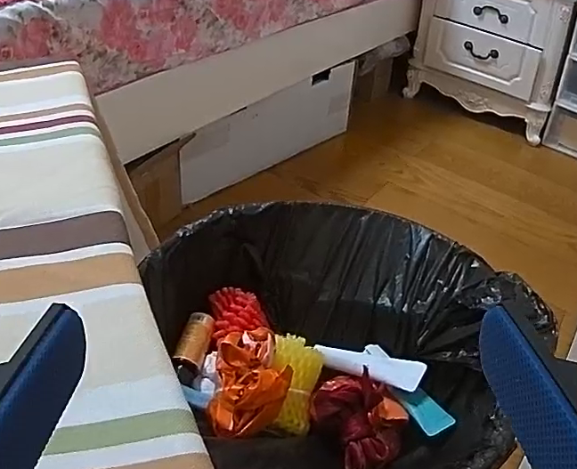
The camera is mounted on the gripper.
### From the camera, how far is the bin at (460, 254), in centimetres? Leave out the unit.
40.5

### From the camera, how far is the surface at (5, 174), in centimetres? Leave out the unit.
31.9

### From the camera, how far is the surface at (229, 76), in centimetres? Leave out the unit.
117.1

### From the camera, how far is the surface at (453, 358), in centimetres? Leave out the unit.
35.9

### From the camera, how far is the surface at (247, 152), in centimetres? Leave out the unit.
140.5

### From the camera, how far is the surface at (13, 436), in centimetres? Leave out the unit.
7.6

